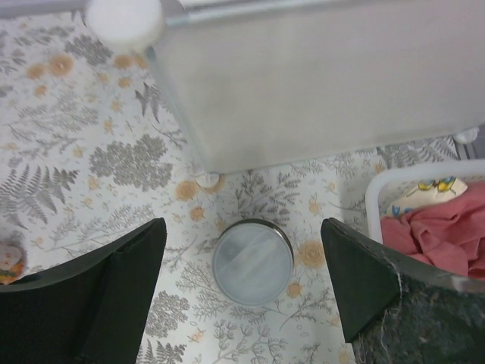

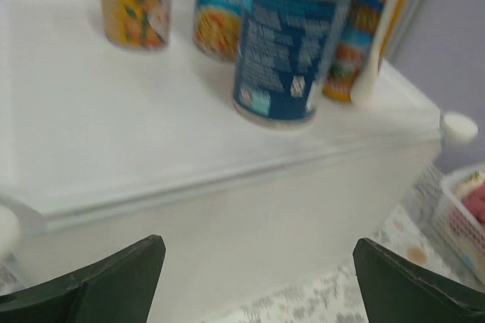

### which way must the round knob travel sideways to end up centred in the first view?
Right.

